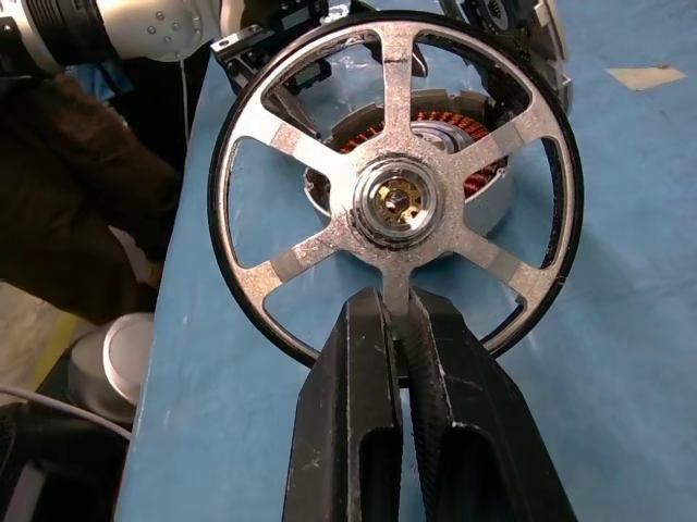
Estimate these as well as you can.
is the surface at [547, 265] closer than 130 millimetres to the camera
Yes.
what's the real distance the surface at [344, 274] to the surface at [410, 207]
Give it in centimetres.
10.4 centimetres.
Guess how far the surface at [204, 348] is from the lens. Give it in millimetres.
194 millimetres.
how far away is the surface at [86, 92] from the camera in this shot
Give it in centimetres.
84.4 centimetres.
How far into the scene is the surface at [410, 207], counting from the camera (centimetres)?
9.1 centimetres.
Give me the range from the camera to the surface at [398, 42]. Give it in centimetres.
8.7 centimetres.
